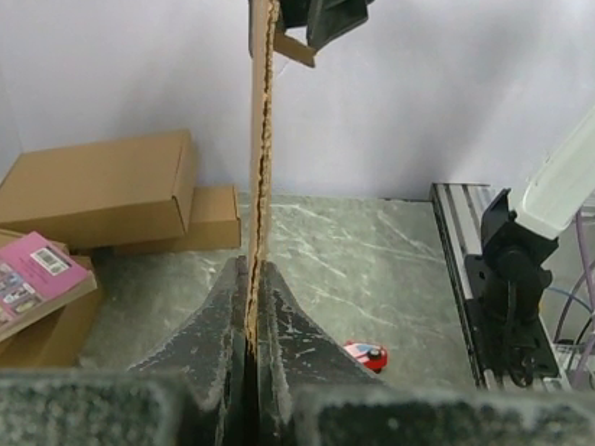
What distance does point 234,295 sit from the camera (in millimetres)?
119

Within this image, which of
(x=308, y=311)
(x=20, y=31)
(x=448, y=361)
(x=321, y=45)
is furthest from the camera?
(x=20, y=31)

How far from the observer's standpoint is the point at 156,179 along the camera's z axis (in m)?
0.717

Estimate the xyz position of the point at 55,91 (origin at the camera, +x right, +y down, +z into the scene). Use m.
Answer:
(-0.396, -0.215, 0.891)

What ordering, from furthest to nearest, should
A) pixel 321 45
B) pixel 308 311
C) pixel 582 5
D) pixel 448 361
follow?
pixel 582 5
pixel 308 311
pixel 448 361
pixel 321 45

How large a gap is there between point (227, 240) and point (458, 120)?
1.327 feet

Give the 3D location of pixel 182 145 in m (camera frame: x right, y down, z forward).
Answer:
(-0.161, -0.110, 0.783)

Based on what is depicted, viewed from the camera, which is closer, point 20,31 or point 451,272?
point 451,272

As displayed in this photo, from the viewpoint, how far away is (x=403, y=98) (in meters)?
0.871

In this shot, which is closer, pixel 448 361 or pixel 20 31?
pixel 448 361

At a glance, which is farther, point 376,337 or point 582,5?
point 582,5

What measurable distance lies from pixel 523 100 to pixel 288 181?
387 mm

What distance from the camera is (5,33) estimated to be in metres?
0.837

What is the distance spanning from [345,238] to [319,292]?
0.390 feet

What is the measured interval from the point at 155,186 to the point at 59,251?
5.53 inches

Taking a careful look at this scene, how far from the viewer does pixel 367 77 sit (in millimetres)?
852

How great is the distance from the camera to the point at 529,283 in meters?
0.642

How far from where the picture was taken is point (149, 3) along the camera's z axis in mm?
802

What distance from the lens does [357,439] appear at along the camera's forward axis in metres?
0.038

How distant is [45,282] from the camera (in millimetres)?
587

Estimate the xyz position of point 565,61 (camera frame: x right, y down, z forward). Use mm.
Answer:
(385, -233, 827)

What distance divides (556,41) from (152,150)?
1.940 feet

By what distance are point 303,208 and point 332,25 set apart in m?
0.495
